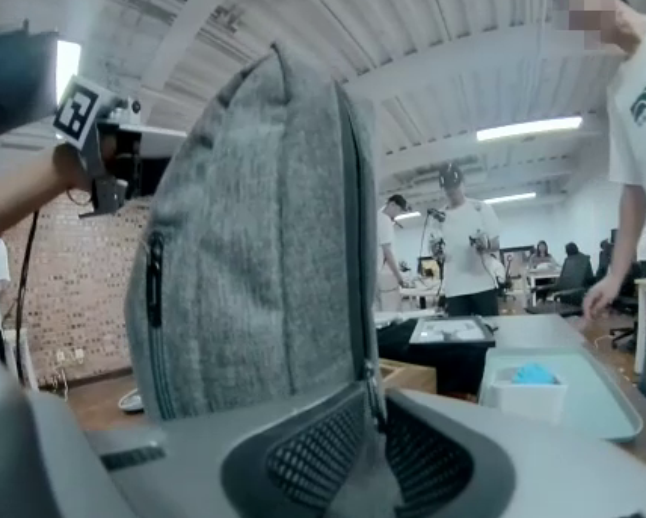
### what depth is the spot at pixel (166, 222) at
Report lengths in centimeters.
Around 11.4 cm

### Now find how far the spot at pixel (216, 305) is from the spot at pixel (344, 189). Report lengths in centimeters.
Around 7.6 cm

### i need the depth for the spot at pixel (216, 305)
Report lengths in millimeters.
Around 98 mm

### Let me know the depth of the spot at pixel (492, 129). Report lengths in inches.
Around 70.7 in

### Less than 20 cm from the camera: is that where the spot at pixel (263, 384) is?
Yes

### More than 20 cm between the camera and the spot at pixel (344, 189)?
No

